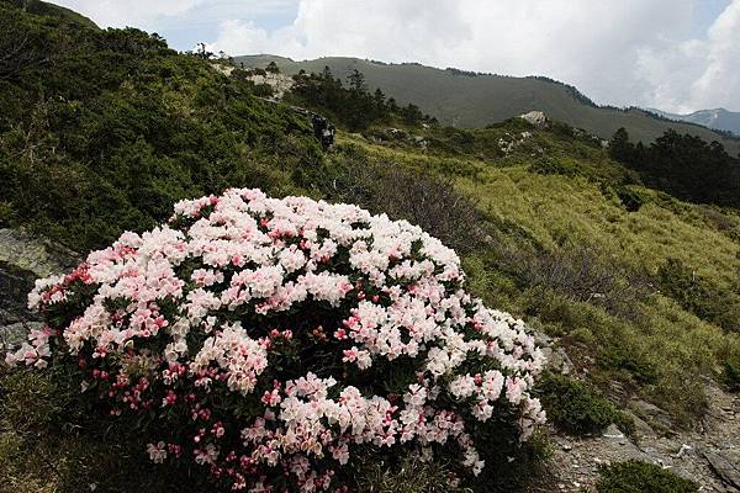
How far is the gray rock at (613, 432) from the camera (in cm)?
623.0
